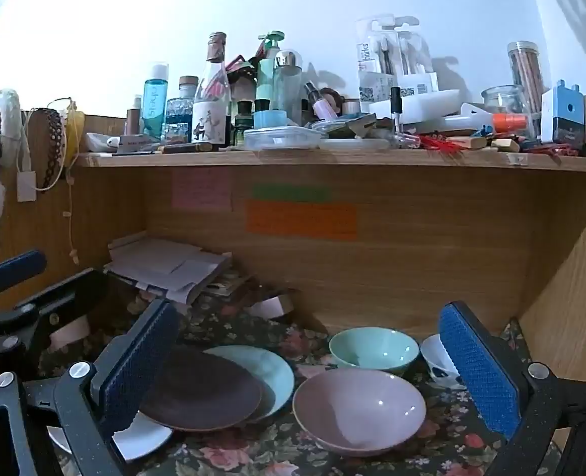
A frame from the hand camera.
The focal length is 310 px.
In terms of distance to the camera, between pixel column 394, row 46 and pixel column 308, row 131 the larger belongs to pixel column 394, row 46.
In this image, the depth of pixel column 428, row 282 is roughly 50.2 cm.
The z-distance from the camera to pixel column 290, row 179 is 53.9 cm.
